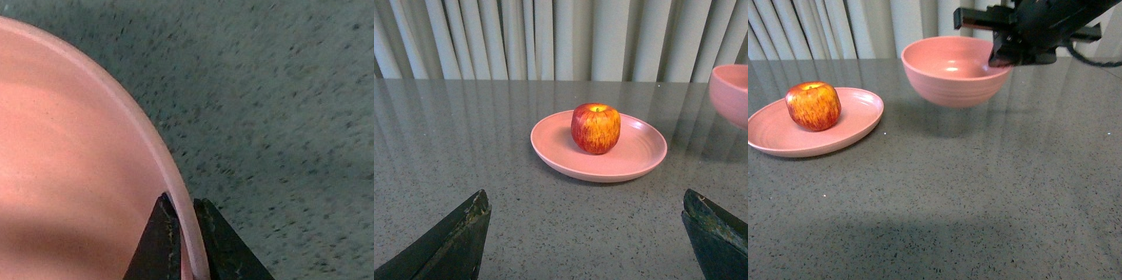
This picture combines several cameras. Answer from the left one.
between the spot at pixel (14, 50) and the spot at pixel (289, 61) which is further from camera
the spot at pixel (289, 61)
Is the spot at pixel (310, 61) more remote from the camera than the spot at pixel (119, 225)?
yep
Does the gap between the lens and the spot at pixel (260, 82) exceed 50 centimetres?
nope
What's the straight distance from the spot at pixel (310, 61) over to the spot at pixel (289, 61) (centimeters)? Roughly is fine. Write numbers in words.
one centimetre
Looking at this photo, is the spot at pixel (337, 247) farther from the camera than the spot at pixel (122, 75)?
nope
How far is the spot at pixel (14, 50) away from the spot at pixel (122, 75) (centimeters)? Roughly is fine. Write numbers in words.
twelve centimetres
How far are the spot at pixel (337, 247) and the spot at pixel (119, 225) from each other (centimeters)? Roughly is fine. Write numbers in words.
ten centimetres
